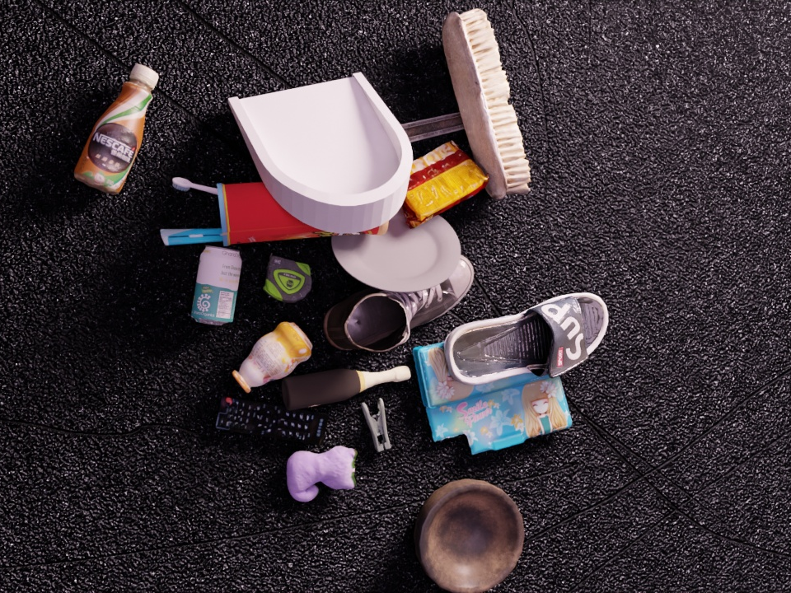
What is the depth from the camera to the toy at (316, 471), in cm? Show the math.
Edges: (286, 473), (354, 473)
Physical span parallel to the image plane ≈ 9.7 cm
Span in pixels = 354 − 286 = 68 px
Focal length ≈ 760 px
Depth = focal length × physical span ÷ span in pixels = 760 × 9.7 ÷ 68 = 108.4 cm
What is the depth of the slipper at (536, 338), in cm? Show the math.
Edges: (448, 369), (608, 320)
Physical span parallel to the image plane ≈ 24.4 cm
Span in pixels = √((608 − 448)² + (369 − 320)²) = 167 px
Depth = focal length × physical span ÷ span in pixels = 760 × 24.4 ÷ 167 = 111.0 cm
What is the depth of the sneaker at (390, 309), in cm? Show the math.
Edges: (323, 332), (473, 280)
Physical span parallel to the image plane ≈ 22.0 cm
Span in pixels = √((473 − 323)² + (332 − 280)²) = 159 px
Depth = focal length × physical span ÷ span in pixels = 760 × 22.0 ÷ 159 = 105.2 cm
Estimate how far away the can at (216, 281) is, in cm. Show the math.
Edges: (222, 247), (210, 325)
Physical span parallel to the image plane ≈ 10.5 cm
Span in pixels = √((222 − 210)² + (325 − 247)²) = 79 px
Depth = focal length × physical span ÷ span in pixels = 760 × 10.5 ÷ 79 = 101.0 cm
